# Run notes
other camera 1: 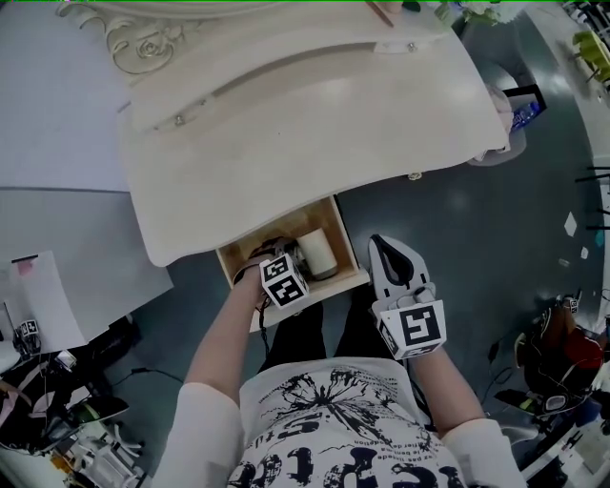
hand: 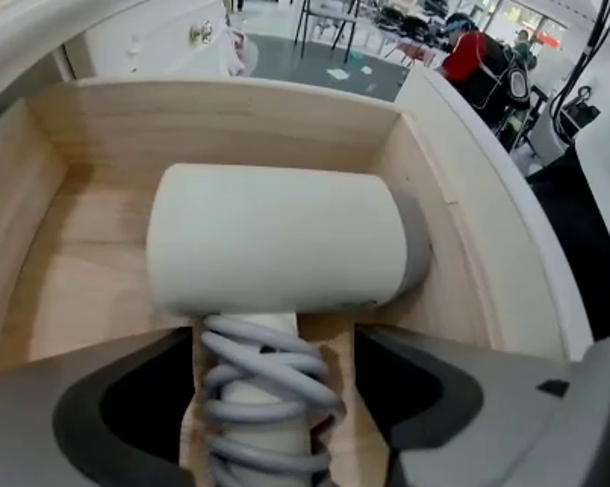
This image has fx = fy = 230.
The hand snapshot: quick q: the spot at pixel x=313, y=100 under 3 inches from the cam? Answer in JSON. {"value": false}
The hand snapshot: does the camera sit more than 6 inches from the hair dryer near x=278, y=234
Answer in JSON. {"value": false}
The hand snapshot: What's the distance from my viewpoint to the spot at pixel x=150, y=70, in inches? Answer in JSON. {"value_in": 6.4}
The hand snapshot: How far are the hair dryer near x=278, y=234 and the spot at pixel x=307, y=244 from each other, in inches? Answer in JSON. {"value_in": 0.4}
